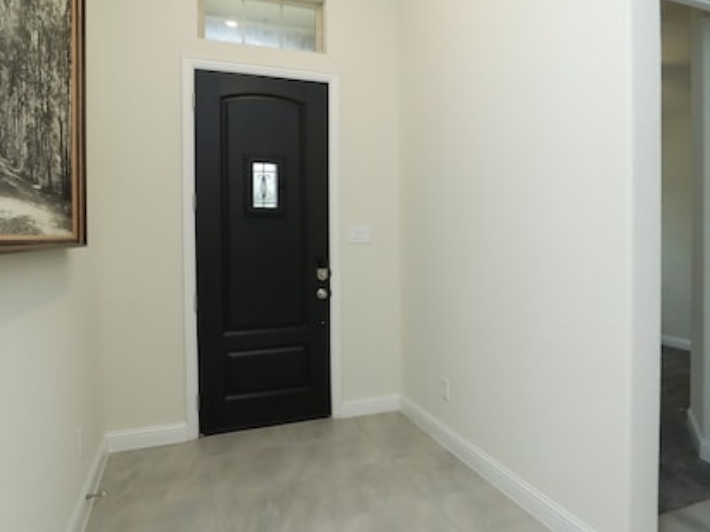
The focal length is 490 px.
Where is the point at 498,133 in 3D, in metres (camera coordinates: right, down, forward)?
(0.70, -0.64, 2.28)

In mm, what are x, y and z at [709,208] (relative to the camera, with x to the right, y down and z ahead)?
(1904, -311, 2441)

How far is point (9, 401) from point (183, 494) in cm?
128

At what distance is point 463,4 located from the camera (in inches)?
99.8

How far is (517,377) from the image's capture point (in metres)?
2.23

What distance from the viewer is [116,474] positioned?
8.97 ft

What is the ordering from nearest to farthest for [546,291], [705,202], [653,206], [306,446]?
[653,206]
[546,291]
[705,202]
[306,446]

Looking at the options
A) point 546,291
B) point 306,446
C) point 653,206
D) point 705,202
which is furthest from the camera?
point 306,446

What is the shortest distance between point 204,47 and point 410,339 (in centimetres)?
224

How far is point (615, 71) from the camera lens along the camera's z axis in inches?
63.0

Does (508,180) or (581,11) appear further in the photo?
(508,180)

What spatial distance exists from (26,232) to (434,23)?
2.40 metres

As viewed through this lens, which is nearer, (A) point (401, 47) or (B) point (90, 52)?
(B) point (90, 52)

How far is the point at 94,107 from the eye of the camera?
280cm

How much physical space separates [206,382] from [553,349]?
211 centimetres

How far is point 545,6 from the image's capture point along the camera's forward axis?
192 cm

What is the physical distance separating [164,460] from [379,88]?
103 inches

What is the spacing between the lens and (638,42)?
1545 mm

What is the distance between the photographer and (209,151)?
307 cm

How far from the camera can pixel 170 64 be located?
298 centimetres

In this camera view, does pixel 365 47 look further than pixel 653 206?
Yes

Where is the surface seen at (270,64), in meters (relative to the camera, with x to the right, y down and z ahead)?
(-0.52, -1.28, 3.13)

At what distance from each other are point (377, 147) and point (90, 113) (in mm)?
1663
